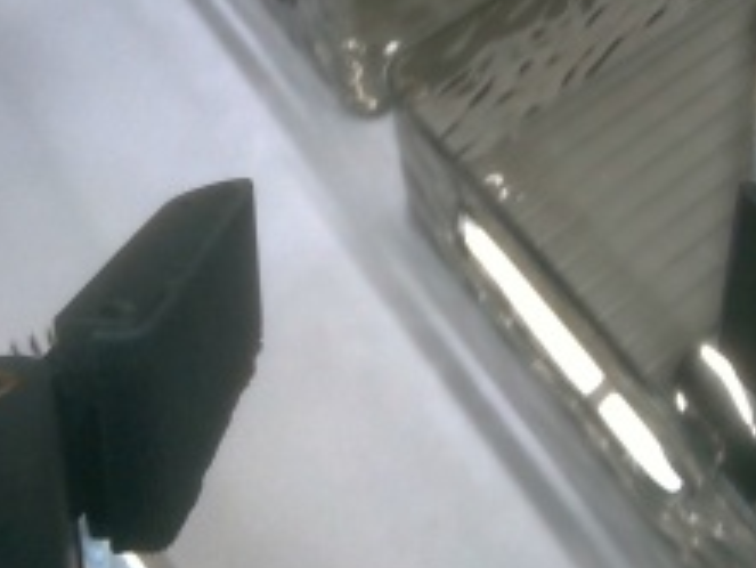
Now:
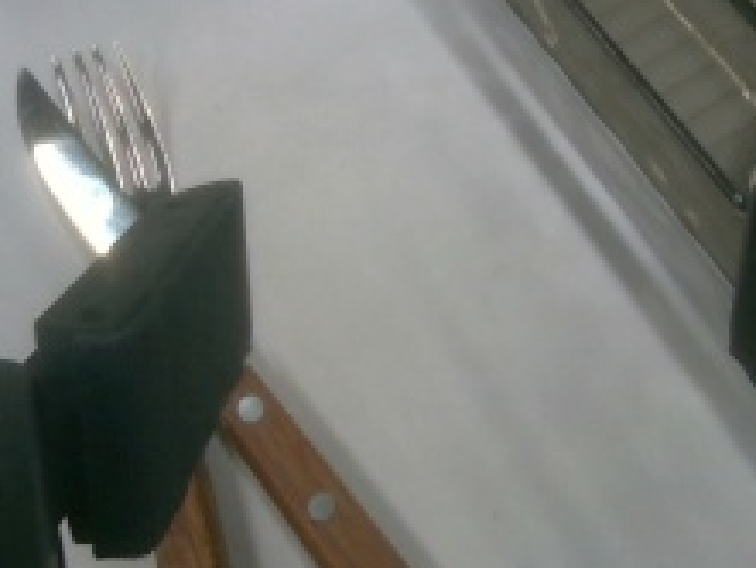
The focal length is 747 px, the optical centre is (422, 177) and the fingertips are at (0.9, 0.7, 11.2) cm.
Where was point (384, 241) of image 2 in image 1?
[327, 500]
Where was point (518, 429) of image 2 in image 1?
out of view
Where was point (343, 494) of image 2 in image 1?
out of view
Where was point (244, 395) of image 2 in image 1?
out of view
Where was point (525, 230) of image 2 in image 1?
[457, 478]
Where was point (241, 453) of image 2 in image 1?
out of view
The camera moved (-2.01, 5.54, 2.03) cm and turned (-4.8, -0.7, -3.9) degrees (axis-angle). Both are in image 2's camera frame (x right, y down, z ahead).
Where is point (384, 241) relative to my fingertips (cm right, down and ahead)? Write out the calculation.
In image 1: (327, 500)
Lens distortion: small
Corrected for the turn = (327, 500) rotated by (4.8, 0.7, 3.9) degrees = (320, 421)
Disparity in y = 421 - 241 = 180 px
Pixels from centre = 421 - 177 = 244 px
Depth = (focal length × move down - pixels from centre × move ahead) / disparity = (747 × 5.54 - 244 × 2.03) / 180 = (4138.38 - 495.32) / 180 = 3643.06 / 180 = 20.2 cm
Right of the camera = (x - centre x) × depth / focal length = (384 - 422) × 20.2 / 747 = -1.0 cm
Down from the camera = (y - centre y) × depth / focal length = (241 - 177) × 20.2 / 747 = 1.7 cm
From the fingertips = (right, down, depth) - fingertips = (-1.0, 1.7, 20.2) - (0.9, 0.7, 11.2) = (-1.9, 1.0, 9.0) cm
Would the fingertips close on that exact spot? no
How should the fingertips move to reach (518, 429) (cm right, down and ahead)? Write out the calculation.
In image 1: out of view, so can't triangulate
Depth ≈ 18.1 cm
Right of the camera = (x - centre x) × depth / focal length = (518 - 422) × 18.1 / 747 = 2.3 cm
Down from the camera = (y - centre y) × depth / focal length = (429 - 177) × 18.1 / 747 = 6.1 cm
From the fingertips = (right, down, depth) - fingertips = (2.3, 6.1, 18.1) - (0.9, 0.7, 11.2) = (1.4, 5.4, 6.9) cm
Would the fingertips close on that exact spot? no
